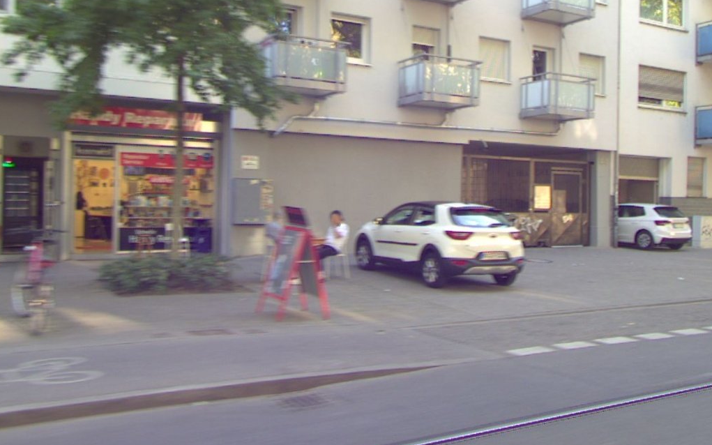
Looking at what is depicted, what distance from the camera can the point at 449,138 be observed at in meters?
19.0

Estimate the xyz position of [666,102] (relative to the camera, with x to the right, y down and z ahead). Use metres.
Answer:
(10.71, -4.00, 23.75)

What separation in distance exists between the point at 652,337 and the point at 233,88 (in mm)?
6540

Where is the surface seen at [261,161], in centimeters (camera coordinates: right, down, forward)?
(-226, -140, 1638)

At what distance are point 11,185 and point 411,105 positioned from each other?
10.1 metres

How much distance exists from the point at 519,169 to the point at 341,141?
33.9ft

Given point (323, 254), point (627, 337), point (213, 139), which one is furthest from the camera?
point (213, 139)

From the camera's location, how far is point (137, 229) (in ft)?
50.9

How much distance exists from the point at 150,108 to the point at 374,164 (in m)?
5.78

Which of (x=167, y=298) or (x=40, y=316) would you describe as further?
(x=167, y=298)

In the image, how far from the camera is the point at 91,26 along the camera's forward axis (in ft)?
32.2

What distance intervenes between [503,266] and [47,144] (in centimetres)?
1002

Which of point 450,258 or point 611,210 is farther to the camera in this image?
point 611,210

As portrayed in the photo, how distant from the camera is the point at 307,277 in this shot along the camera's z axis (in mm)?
9069

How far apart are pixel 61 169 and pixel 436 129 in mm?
9441

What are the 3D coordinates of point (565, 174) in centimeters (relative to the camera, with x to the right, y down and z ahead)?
(716, -158, 2355)

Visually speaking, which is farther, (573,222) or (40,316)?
(573,222)

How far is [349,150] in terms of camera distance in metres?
17.5

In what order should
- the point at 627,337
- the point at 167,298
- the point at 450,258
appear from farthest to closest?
the point at 450,258 > the point at 167,298 > the point at 627,337

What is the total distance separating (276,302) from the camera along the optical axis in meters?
9.57

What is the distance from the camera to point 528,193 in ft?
68.4

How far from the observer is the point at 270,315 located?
8.46 meters

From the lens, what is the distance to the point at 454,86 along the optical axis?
1745cm
